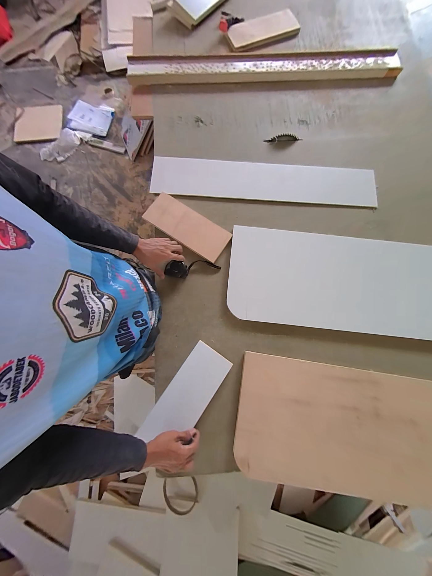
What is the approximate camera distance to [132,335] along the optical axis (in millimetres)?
400

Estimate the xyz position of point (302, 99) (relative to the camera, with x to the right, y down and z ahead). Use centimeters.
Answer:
(35.0, -75.8, 75.0)

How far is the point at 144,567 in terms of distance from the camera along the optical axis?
79.7 centimetres

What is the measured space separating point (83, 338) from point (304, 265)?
0.623 m

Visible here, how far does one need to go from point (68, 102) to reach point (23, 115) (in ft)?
1.378

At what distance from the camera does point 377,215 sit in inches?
26.47

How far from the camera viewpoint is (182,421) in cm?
52.7

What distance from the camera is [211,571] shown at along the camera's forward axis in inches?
30.63

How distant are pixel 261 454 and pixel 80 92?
9.564 feet

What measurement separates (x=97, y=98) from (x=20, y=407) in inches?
100.12

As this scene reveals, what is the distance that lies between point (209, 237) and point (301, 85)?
0.794 metres

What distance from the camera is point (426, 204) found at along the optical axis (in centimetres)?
65.8

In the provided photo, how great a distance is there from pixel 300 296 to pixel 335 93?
2.874ft

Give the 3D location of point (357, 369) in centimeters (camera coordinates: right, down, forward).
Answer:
(43.5, 25.2, 57.3)

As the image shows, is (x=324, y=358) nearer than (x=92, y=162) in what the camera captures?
Yes

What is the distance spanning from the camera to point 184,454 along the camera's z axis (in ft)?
1.514

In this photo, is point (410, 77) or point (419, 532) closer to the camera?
point (410, 77)

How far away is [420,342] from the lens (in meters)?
0.597

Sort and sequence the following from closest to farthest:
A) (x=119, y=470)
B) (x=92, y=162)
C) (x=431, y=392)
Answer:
(x=119, y=470)
(x=431, y=392)
(x=92, y=162)

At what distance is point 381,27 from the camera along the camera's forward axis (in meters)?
0.787

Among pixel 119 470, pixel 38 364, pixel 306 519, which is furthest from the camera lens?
pixel 306 519

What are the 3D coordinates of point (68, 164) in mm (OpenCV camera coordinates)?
(-1252, -1046, 1578)

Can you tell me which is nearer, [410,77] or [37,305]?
[37,305]
